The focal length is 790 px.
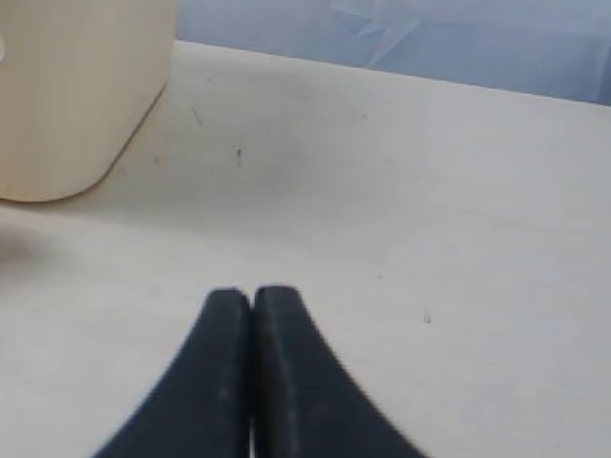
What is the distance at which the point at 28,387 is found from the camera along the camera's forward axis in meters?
0.354

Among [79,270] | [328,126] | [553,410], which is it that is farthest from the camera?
[328,126]

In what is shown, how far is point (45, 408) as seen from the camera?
347mm

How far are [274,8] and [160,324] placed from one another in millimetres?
488

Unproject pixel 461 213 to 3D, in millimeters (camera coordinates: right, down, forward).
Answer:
(99, -10, 515)

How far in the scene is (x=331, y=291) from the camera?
1.429 feet

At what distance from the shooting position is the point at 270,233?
1.544 ft

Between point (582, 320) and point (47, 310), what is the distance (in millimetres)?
278

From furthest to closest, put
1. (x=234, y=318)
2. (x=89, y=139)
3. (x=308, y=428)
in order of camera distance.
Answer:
1. (x=89, y=139)
2. (x=234, y=318)
3. (x=308, y=428)

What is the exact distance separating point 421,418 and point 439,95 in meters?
0.354

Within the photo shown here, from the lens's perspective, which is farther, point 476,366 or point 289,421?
point 476,366

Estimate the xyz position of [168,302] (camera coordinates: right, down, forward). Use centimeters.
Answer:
(-7.0, 3.7, 41.0)

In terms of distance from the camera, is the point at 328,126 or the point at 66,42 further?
the point at 328,126

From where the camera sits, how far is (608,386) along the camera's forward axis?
15.95 inches

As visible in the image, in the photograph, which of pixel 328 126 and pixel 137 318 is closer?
pixel 137 318

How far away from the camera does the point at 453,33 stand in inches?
31.02

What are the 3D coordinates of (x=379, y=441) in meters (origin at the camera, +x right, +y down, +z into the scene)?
(0.007, 0.020, 0.080)

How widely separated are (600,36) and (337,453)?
2.546 ft

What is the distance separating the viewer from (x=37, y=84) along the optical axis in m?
0.408

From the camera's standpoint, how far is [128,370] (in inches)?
14.59

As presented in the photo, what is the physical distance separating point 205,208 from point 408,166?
15.4cm

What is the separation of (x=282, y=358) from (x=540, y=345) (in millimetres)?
350

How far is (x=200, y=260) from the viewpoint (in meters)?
0.441
